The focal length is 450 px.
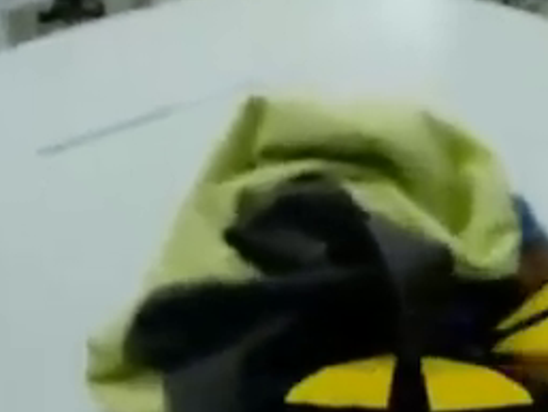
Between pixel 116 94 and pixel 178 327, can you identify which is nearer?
pixel 178 327

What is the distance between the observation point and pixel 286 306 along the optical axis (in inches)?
5.18

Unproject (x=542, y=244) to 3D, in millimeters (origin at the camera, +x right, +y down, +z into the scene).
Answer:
(128, 21, 191)

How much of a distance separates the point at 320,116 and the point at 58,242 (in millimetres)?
185

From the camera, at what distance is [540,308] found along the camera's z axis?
0.141 meters

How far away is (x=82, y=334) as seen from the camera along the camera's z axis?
0.201m

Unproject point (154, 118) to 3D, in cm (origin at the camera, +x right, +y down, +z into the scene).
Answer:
(-11.0, -7.4, 39.3)

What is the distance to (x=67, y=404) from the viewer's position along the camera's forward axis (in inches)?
6.67

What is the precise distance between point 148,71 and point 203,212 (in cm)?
36.6

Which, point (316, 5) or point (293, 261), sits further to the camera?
point (316, 5)

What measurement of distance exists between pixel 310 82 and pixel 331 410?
1.210ft

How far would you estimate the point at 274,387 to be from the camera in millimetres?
123

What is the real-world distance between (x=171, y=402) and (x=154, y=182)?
194 millimetres

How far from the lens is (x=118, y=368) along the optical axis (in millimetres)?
160

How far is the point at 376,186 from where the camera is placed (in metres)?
0.169

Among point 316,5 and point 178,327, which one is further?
point 316,5

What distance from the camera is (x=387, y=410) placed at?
0.286 ft

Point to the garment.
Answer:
(344, 242)
